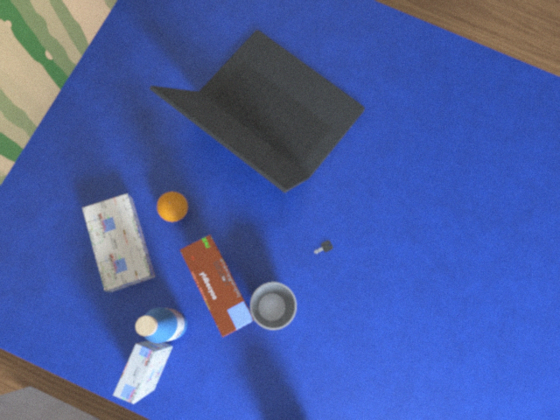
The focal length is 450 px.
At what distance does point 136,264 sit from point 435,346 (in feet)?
2.093

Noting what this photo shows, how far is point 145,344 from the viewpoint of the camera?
2.626ft

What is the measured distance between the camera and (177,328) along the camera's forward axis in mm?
815

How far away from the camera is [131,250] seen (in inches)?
36.15

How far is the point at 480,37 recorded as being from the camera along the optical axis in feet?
6.728

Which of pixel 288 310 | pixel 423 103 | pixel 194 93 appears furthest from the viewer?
pixel 423 103

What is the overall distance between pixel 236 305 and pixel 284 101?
0.514 meters

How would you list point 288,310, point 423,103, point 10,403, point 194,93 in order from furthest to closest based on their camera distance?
point 10,403 > point 423,103 > point 194,93 > point 288,310

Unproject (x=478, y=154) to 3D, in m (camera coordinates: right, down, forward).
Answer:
(0.460, -0.129, 1.048)

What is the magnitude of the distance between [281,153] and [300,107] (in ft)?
0.401

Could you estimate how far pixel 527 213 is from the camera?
1020 millimetres

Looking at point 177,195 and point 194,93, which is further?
point 194,93

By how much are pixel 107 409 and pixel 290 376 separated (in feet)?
3.339

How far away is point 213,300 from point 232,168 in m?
0.365

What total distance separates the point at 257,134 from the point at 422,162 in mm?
382

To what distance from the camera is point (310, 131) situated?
3.370ft

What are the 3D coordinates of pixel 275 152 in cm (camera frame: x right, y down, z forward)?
(-1.1, -12.5, 98.9)

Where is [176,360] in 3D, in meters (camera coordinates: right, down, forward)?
(-0.209, 0.304, 0.910)

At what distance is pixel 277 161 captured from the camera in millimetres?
940

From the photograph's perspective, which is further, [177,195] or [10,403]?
[10,403]

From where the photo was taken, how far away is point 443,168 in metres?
1.036

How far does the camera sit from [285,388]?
35.75 inches

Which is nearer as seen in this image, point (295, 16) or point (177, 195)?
point (177, 195)
